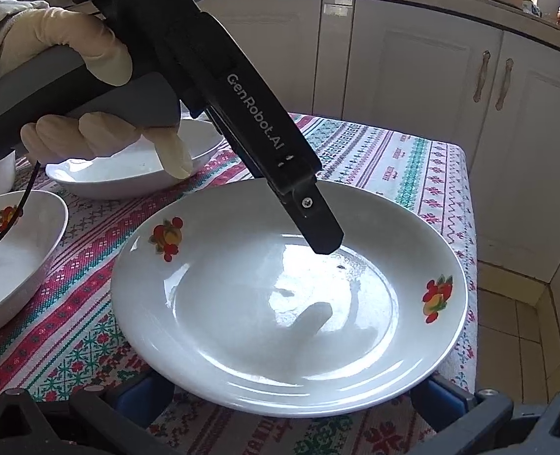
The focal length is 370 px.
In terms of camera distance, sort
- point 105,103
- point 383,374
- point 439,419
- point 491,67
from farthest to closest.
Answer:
point 491,67
point 105,103
point 383,374
point 439,419

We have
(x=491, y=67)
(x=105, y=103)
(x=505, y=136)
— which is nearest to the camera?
(x=105, y=103)

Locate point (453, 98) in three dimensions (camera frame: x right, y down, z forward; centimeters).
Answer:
(43.7, -34.9, 83.4)

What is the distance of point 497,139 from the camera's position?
82.6 cm

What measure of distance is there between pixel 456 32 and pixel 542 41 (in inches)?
8.85

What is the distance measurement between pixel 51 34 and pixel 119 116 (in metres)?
0.059

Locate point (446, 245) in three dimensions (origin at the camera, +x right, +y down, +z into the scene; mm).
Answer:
(86, 7, 176)

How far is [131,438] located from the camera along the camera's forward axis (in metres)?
0.062

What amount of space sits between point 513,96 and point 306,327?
911 mm

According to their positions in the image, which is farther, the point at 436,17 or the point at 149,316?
the point at 436,17

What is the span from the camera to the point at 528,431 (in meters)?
0.068

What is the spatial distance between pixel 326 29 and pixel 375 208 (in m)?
0.849

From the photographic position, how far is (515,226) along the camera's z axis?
0.909m

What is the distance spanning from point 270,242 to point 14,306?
15.5 cm

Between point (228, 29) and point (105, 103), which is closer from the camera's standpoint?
point (105, 103)

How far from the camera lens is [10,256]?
0.225 metres

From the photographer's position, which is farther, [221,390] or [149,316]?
[149,316]

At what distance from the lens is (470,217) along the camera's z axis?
300 mm

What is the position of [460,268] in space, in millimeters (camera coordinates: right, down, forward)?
(88, 18, 164)

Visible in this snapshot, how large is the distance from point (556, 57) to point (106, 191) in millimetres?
976

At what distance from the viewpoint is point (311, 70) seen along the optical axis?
3.136ft

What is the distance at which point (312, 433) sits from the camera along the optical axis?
0.131m

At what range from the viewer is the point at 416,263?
18.3 cm
